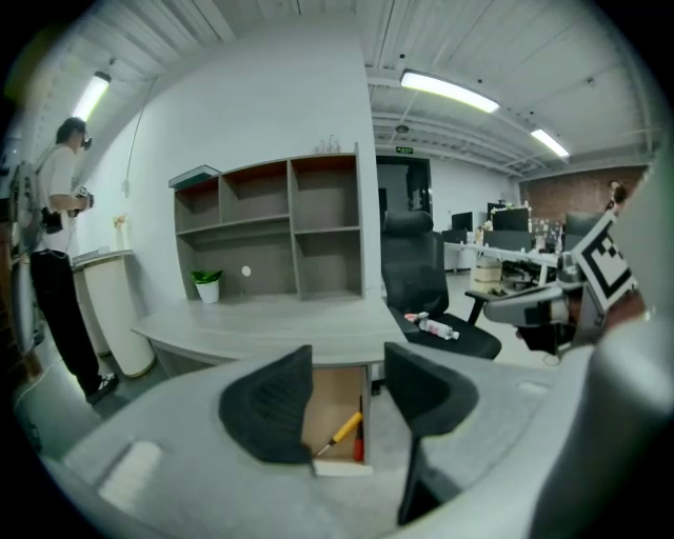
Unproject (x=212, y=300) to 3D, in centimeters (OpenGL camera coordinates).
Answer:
(-58.3, -15.2, -58.6)

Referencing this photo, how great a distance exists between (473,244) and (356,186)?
243.9cm

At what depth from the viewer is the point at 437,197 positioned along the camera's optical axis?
2834 millimetres

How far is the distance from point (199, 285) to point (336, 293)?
0.604 meters

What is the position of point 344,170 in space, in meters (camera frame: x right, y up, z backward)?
(0.010, 0.409, -0.610)

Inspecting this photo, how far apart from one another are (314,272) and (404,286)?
54.6 cm

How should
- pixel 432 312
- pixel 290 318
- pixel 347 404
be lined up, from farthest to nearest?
pixel 432 312, pixel 290 318, pixel 347 404

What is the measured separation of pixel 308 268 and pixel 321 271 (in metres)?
0.061

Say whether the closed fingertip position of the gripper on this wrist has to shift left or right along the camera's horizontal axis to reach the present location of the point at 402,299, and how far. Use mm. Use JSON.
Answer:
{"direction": "right", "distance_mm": 351}

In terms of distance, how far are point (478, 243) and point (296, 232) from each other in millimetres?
2643

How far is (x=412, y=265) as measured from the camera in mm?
923

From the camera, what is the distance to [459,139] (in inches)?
79.78

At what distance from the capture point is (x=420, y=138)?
2287 millimetres

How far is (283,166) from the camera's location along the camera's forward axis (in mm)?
538

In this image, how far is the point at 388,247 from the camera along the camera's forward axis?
36.77 inches

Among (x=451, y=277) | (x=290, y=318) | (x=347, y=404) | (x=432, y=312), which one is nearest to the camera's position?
(x=347, y=404)

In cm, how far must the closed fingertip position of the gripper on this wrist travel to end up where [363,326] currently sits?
32.4

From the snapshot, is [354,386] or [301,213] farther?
[301,213]

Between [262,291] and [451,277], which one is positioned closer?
[262,291]

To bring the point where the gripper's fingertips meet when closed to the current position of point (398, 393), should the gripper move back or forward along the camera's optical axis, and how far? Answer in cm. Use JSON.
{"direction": "back", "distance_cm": 3.8}

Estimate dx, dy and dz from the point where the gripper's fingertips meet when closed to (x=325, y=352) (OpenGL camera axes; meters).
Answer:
(-0.044, -0.133, -0.210)

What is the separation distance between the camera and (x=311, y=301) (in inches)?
23.52

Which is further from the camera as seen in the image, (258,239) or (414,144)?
(414,144)

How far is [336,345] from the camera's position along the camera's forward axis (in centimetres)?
33.9

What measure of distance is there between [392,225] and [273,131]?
2.622 feet

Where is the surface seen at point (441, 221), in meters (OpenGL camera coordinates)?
(2.055, 0.937, -2.921)

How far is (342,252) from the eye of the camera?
683 millimetres
